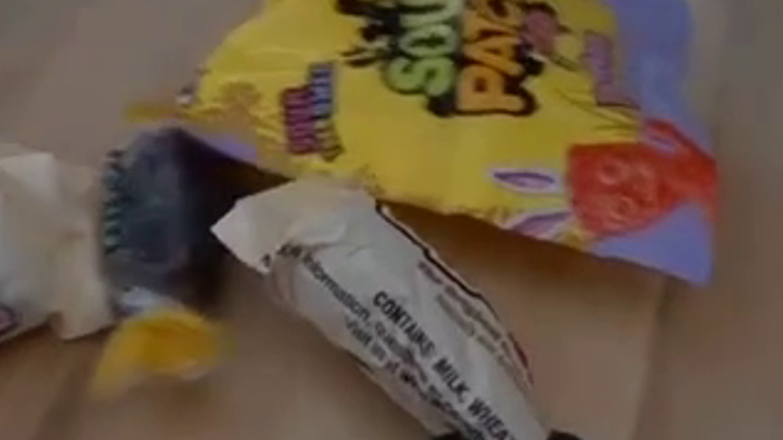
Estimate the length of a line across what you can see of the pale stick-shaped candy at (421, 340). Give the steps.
Actual size ≈ 1.8 cm
Edges: (373, 382), (478, 291)
Apparent size = √((478 - 373)² + (382 - 291)²) = 139 px
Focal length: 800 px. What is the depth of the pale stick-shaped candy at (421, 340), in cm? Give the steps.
Depth = focal length × actual size / apparent size = 800 × 1.8 / 139 = 10.4 cm
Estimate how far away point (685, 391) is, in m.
0.118
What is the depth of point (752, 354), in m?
0.122
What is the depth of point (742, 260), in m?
0.130
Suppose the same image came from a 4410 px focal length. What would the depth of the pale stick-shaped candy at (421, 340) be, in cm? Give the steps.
Depth = focal length × actual size / apparent size = 4410 × 1.8 / 139 = 57.1 cm
